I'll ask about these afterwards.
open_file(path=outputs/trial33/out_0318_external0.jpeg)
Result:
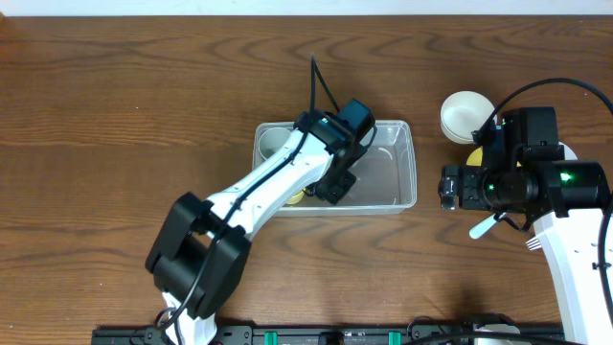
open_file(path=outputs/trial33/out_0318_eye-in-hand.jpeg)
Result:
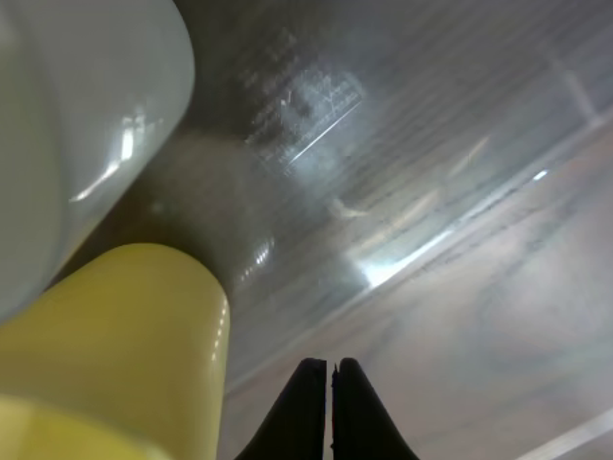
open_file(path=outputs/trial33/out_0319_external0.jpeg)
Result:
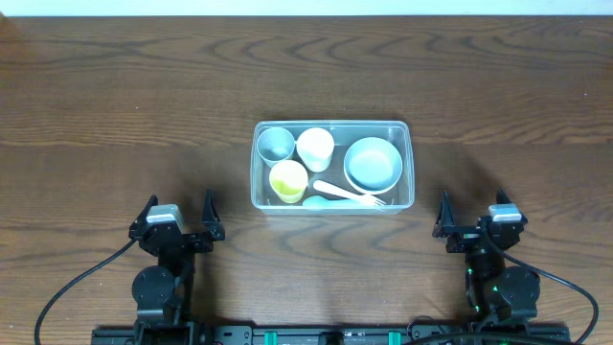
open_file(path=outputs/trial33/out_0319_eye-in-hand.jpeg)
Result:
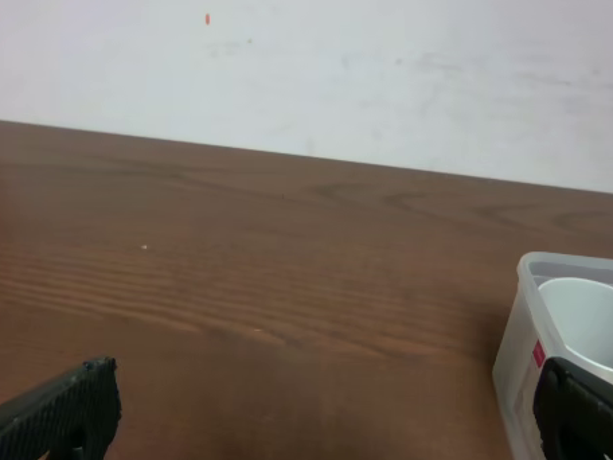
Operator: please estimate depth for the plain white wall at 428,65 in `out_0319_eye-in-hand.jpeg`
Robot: 522 mm
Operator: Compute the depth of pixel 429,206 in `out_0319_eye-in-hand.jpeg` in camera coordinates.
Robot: 516 mm
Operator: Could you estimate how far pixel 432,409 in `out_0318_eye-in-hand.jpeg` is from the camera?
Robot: 198 mm
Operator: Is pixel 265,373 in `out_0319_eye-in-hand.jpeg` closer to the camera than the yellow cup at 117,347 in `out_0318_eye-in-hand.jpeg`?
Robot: no
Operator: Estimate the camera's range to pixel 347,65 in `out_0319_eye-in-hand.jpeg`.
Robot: 534 mm
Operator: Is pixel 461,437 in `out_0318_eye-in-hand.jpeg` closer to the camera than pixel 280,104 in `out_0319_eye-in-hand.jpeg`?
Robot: yes
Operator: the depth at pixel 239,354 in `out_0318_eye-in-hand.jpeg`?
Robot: 186 mm
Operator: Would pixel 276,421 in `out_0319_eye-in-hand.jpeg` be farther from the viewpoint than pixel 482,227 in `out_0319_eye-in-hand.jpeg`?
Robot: no
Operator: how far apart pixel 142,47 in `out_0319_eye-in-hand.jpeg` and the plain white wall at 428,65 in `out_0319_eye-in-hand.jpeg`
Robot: 359 mm
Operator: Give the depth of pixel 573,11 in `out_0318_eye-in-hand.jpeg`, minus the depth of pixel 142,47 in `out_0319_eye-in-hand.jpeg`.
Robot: -433 mm
